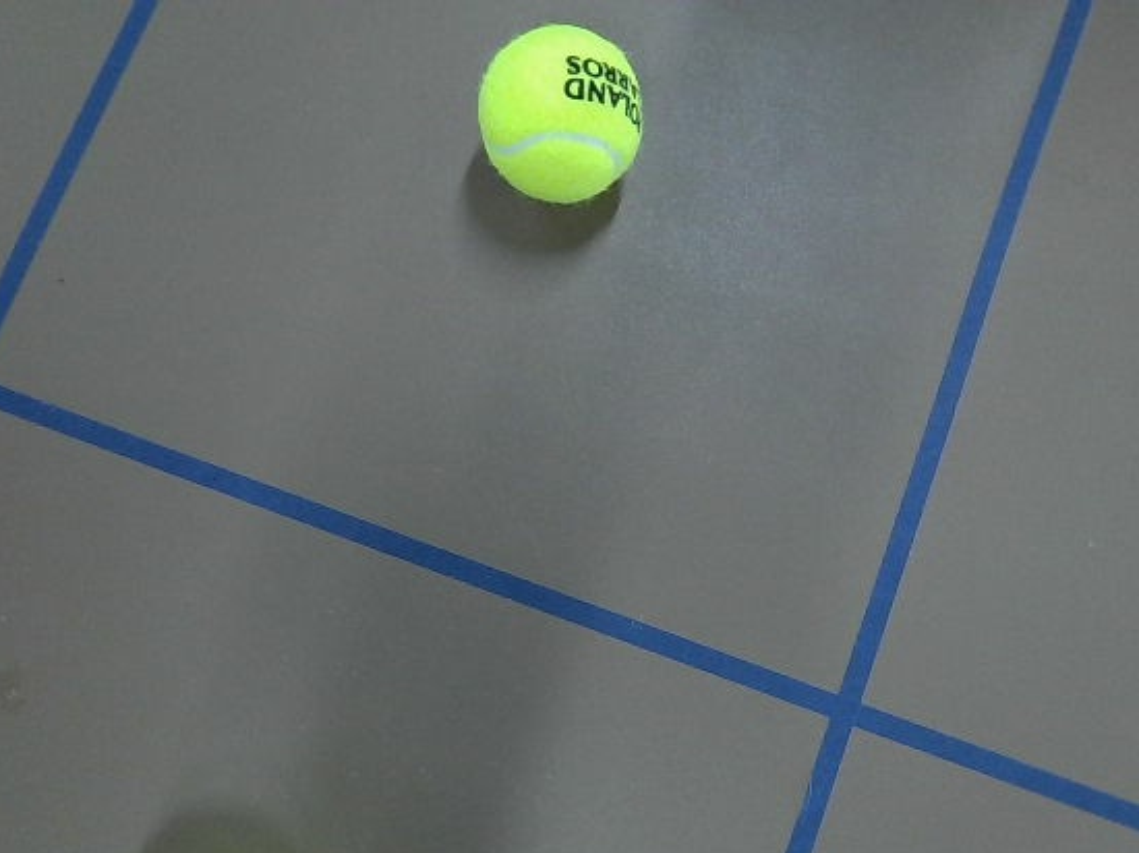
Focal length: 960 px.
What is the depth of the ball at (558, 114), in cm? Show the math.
Real size: about 6.4 cm
Opposite edges: (479, 114), (640, 114)
Size in the image = 640 - 479 = 161 px
Depth = focal length * real size / size in the image = 960 * 6.4 / 161 = 38.2 cm
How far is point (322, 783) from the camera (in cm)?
39.1
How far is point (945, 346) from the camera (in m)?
0.421
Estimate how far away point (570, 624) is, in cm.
40.2
